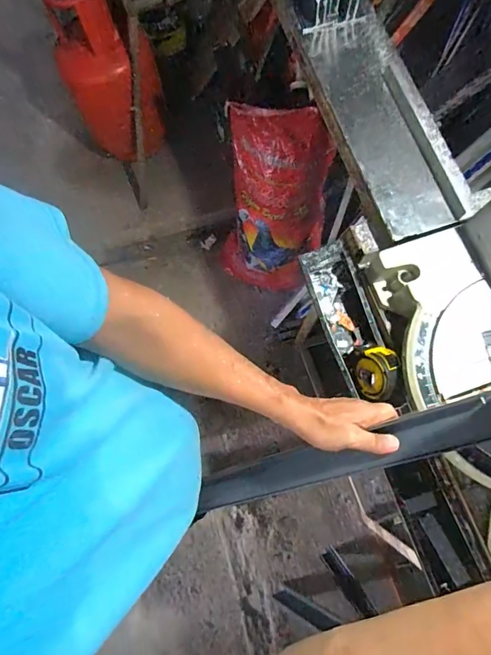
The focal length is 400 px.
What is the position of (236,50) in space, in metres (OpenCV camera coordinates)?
(-0.030, -0.897, 1.311)

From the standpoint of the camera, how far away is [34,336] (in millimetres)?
256

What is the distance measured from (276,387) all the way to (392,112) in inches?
19.68

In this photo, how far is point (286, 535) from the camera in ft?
4.31

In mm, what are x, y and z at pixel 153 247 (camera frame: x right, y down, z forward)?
(-358, -310, 1567)

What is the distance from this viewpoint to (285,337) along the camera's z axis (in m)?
1.44

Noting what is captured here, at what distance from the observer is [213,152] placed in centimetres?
146.2

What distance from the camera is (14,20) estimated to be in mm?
1212

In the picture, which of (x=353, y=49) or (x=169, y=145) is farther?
(x=169, y=145)

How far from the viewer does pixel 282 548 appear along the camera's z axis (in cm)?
130.2

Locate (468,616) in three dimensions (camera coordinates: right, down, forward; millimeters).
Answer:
(117, 151, 212)

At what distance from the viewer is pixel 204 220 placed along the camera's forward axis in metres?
1.52

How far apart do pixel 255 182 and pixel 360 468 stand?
0.80m

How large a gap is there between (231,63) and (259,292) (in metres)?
0.77

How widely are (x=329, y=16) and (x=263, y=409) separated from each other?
0.67 meters

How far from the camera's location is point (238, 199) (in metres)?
1.14

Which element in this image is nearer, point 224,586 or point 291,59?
point 291,59

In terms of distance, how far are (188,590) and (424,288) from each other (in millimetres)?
1226

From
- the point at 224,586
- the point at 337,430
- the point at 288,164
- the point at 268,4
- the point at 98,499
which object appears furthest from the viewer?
the point at 224,586

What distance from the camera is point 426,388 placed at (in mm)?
554

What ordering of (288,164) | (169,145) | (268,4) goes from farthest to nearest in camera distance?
(169,145), (268,4), (288,164)

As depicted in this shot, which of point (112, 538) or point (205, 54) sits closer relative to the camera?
point (112, 538)

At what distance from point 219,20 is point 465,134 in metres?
0.86
